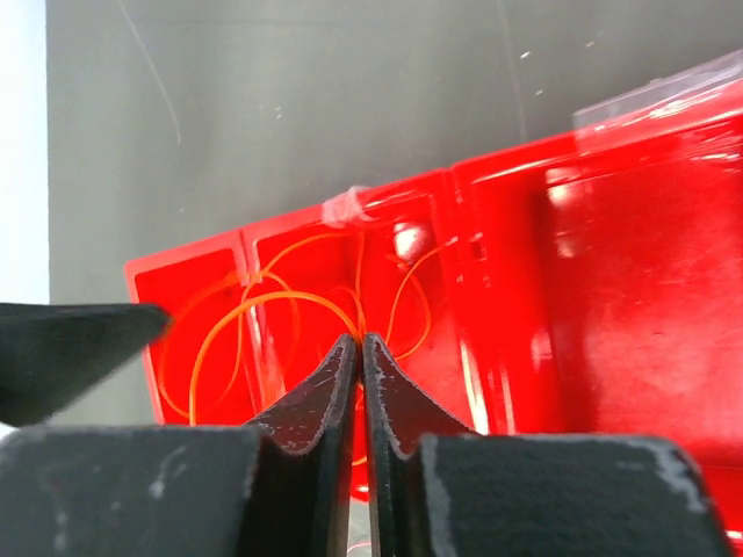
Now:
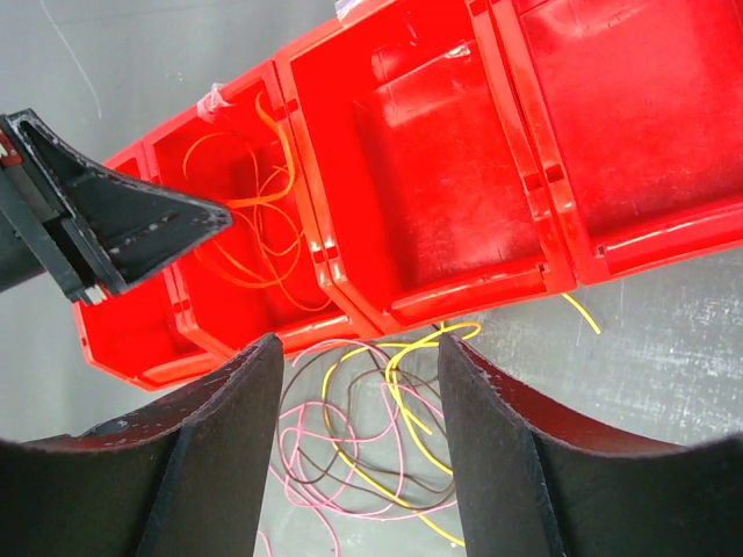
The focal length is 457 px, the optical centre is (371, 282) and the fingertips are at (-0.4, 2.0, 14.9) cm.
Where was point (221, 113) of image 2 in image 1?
[353, 221]
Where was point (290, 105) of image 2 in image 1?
[468, 248]
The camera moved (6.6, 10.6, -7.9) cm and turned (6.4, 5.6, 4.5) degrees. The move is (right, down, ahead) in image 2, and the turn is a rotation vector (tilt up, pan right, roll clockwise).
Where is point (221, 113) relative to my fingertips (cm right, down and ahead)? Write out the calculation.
Same point in image 1: (353, 221)
Lens distortion: small
Without the rotation = (353, 221) rotated by (-6.4, -5.6, -4.5) degrees = (306, 275)
Shift in y = 275 - 113 = 162 px
Pixels from centre = 275 - 282 = -7 px
Depth = (focal length × move down - pixels from centre × move ahead) / shift = (457 × 10.6 - (-7) × (-7.9)) / 162 = (4844.2 - 55.3) / 162 = 4788.9 / 162 = 29.6 cm
Right of the camera = (x - centre x) × depth / focal length = (221 - 371) × 29.6 / 457 = -9.7 cm
Down from the camera = (y - centre y) × depth / focal length = (113 - 282) × 29.6 / 457 = -10.9 cm
From the fingertips = (right, down, depth) - fingertips = (-9.7, -10.9, 29.6) - (-0.4, 2.0, 14.9) = (-9.3, -12.9, 14.7) cm
Is that point where the fingertips would close? no
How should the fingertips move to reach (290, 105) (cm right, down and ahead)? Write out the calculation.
Same point in image 1: (468, 248)
Lens distortion: small
Without the rotation = (468, 248) rotated by (-6.4, -5.6, -4.5) degrees = (421, 294)
Shift in y = 294 - 105 = 189 px
Pixels from centre = 294 - 282 = 12 px
Depth = (focal length × move down - pixels from centre × move ahead) / shift = (457 × 10.6 - 12 × (-7.9)) / 189 = (4844.2 - (-94.8)) / 189 = 4939 / 189 = 26.1 cm
Right of the camera = (x - centre x) × depth / focal length = (290 - 371) × 26.1 / 457 = -4.6 cm
Down from the camera = (y - centre y) × depth / focal length = (105 - 282) × 26.1 / 457 = -10.1 cm
From the fingertips = (right, down, depth) - fingertips = (-4.6, -10.1, 26.1) - (-0.4, 2.0, 14.9) = (-4.2, -12.1, 11.2) cm
Is that point where the fingertips would close? no
